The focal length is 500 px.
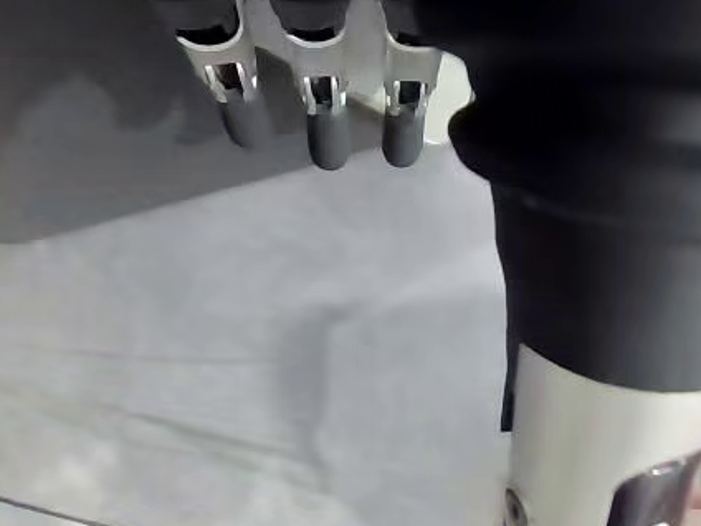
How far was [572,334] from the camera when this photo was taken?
0.062 meters

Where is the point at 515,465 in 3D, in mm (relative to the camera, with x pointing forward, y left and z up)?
(84, -28, -34)

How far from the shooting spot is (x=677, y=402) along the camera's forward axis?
0.062 metres

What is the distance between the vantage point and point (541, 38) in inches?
1.90

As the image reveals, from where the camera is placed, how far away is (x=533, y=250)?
0.201 ft

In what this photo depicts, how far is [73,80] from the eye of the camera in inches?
5.51

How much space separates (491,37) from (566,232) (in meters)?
0.024

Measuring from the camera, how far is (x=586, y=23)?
4.5cm

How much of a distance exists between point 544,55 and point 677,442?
56 millimetres

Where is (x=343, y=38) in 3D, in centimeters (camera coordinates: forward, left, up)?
(12.8, 0.2, 5.8)

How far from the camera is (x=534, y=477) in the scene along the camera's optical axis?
7.9cm

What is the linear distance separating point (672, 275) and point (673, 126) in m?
0.017

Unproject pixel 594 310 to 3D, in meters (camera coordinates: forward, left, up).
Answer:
(0.059, -0.030, -0.006)

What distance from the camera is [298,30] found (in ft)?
0.352

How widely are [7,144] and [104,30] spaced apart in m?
0.082

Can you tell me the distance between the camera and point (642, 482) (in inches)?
2.75
